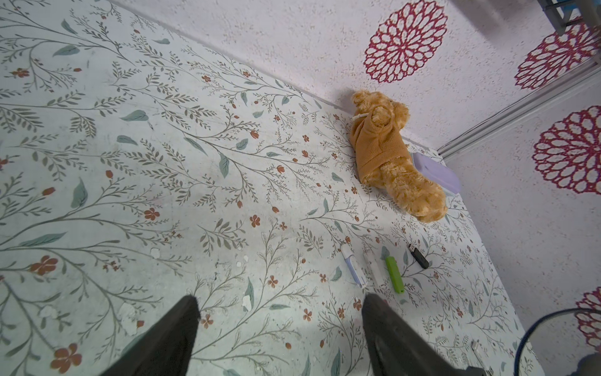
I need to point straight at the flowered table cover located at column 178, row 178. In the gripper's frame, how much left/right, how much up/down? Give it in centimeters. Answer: left by 14.4, down by 3.1
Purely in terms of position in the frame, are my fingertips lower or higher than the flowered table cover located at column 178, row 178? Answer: lower
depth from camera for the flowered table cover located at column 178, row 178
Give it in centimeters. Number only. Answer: 28.3
